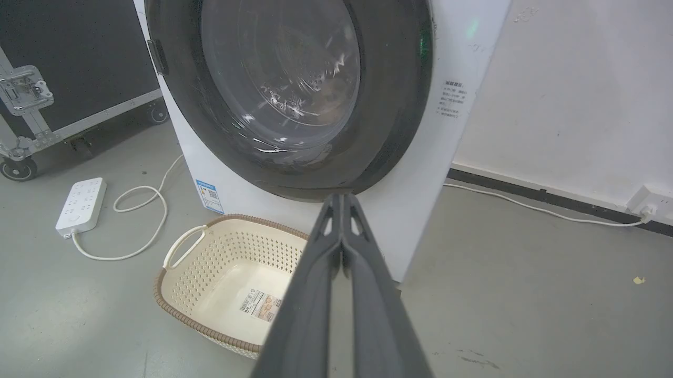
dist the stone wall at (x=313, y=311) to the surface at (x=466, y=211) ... not in this picture
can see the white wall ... yes
